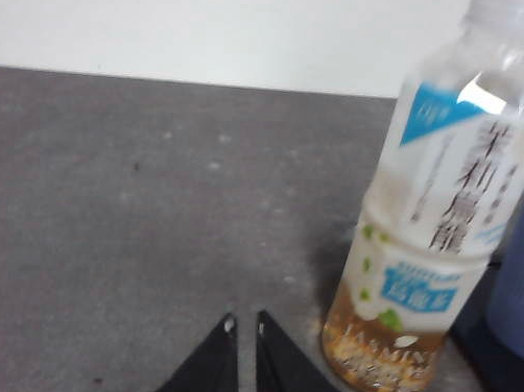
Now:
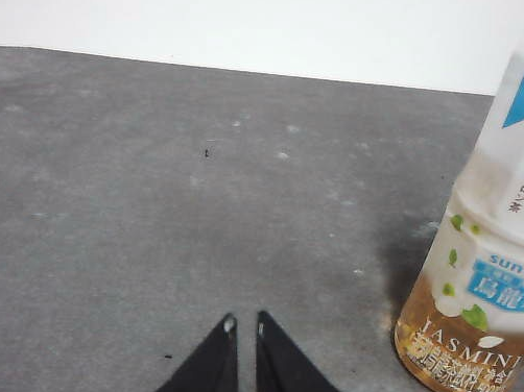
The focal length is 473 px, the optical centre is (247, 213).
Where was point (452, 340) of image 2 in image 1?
[372, 341]
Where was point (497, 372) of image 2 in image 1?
[415, 368]
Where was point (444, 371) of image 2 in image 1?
[367, 371]
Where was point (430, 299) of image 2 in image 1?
[350, 304]
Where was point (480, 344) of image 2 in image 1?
[397, 344]
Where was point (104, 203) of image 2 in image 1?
[29, 225]
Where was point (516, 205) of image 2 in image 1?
[415, 216]
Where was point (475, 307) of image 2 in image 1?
[389, 309]
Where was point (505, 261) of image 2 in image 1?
[411, 266]
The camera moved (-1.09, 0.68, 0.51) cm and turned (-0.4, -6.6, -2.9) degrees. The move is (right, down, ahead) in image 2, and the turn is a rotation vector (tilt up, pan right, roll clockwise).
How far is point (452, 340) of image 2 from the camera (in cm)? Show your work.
Same point in image 1: (372, 341)
Lens distortion: small
With the camera's turn undone = (372, 341) rotated by (0.4, 6.6, 2.9) degrees = (425, 350)
Parallax in x = 425 − 452 = -27 px
Pixels from centre = 425 − 247 = 178 px
Depth = (focal length × move right − pixels from centre × move ahead) / parallax = (473 × (-1.09) − 178 × 0.51) / (-27) = (-515.57 − 90.78) / (-27) = -606.35 / (-27) = 22.5 cm
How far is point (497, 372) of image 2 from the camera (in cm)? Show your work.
Same point in image 1: (415, 368)
Lens distortion: small
With the camera's turn undone = (415, 368) rotated by (0.4, 6.6, 2.9) degrees = (470, 382)
Parallax in x = 470 − 497 = -27 px
Pixels from centre = 470 − 247 = 223 px
Depth = (focal length × move right − pixels from centre × move ahead) / parallax = (473 × (-1.09) − 223 × 0.51) / (-27) = (-515.57 − 113.73) / (-27) = -629.3 / (-27) = 23.3 cm
